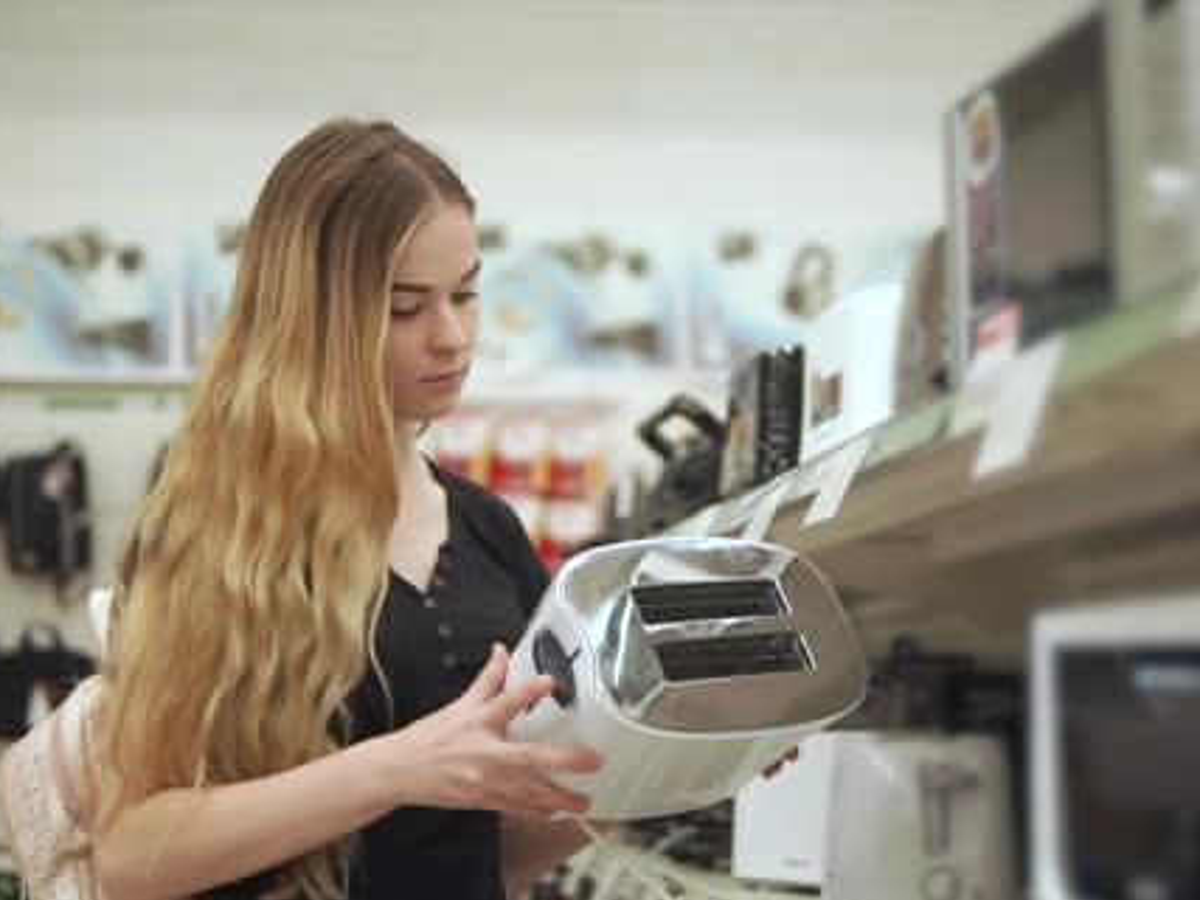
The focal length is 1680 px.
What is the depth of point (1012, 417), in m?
0.789
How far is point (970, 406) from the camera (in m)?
0.882
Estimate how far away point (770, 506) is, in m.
1.472
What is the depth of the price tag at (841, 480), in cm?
118.6
